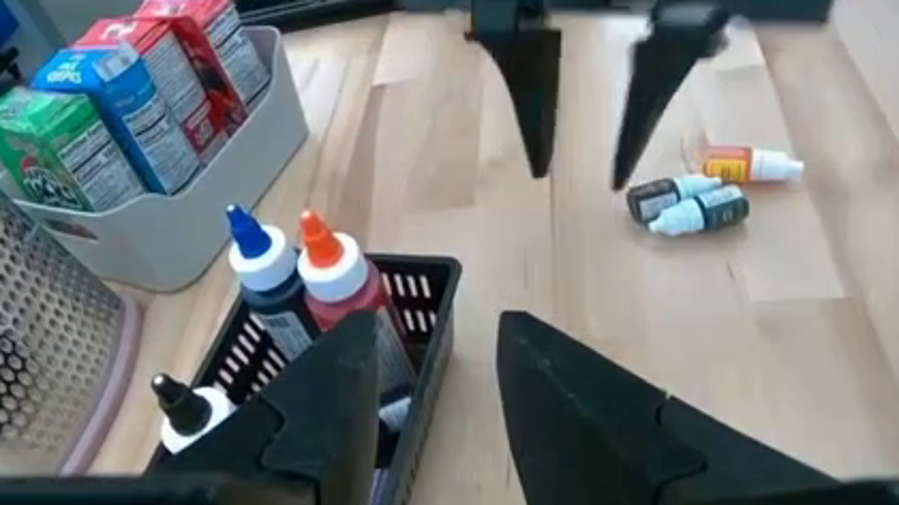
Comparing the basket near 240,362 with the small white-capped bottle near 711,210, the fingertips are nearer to the basket.
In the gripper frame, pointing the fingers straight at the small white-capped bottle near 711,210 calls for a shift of 6.3 inches right and 2.3 inches down.
